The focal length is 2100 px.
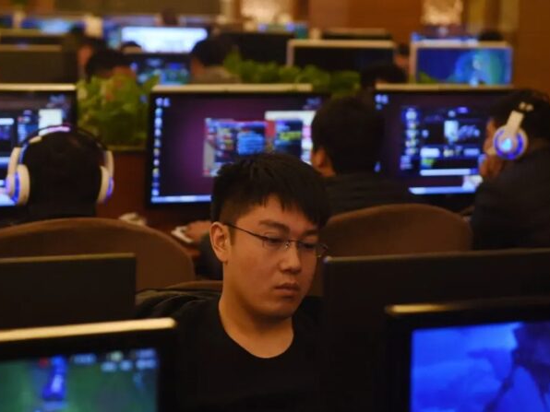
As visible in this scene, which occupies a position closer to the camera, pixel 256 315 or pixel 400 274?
pixel 400 274

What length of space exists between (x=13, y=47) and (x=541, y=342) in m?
10.8

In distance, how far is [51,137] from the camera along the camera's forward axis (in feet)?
19.8

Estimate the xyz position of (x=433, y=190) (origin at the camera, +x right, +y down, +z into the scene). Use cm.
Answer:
(65, -6, 861)

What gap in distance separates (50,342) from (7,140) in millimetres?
5593

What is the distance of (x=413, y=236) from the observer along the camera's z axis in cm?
567

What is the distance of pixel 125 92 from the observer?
8061 mm

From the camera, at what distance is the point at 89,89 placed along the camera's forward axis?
8176 millimetres

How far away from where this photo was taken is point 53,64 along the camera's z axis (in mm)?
12036

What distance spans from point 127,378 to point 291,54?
33.9 ft

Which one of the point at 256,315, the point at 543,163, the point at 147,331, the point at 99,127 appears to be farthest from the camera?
the point at 99,127

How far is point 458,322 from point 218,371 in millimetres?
890

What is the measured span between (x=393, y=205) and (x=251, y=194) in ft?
7.97

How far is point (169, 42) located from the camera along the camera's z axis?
17535mm

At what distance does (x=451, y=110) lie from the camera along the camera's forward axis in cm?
852

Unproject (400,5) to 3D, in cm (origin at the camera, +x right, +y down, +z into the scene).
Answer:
(132, -210, 2199)

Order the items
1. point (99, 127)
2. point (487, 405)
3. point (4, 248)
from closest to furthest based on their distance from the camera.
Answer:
point (487, 405) < point (4, 248) < point (99, 127)

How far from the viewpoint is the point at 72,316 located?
7.79 feet

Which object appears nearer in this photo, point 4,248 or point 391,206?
point 4,248

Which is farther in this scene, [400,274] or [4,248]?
[4,248]

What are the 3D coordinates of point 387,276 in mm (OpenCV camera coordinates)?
(130, 83, 2441)

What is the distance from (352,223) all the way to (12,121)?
2303mm

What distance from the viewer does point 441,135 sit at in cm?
853
